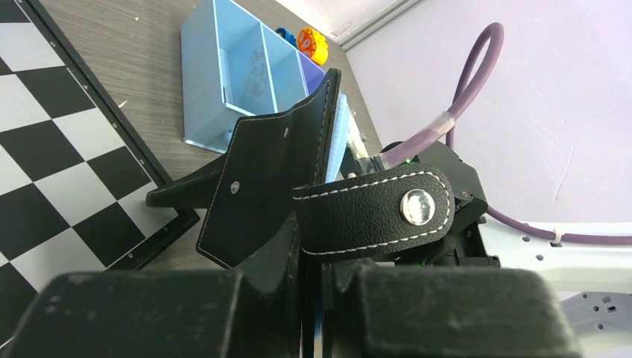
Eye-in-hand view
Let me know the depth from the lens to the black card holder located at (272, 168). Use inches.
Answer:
6.5 in.
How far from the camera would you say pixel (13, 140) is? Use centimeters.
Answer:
20.0 cm.
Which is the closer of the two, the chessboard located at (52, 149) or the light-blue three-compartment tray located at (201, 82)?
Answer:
The chessboard.
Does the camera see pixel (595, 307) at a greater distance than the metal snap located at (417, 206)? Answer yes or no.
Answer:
Yes.
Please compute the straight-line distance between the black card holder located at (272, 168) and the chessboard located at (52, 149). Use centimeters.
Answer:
16.6 cm.
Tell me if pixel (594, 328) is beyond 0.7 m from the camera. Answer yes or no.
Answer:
No.
